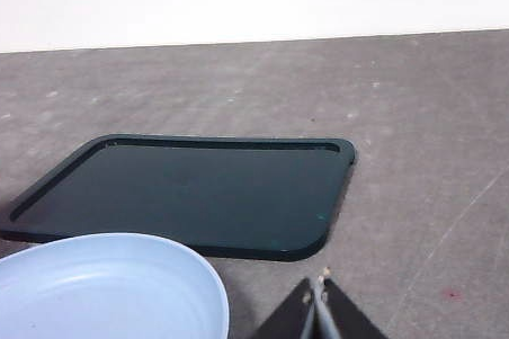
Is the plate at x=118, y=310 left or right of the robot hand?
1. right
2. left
2
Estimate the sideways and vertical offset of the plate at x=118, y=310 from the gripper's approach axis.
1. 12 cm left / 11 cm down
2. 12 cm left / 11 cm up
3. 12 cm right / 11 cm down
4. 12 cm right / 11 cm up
1
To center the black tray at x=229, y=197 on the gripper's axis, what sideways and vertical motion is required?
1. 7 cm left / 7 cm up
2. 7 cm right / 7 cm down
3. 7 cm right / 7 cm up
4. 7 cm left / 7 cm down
4
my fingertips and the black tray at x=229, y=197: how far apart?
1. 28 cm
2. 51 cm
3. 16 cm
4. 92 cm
1
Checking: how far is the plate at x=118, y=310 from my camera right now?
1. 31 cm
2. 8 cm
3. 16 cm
1
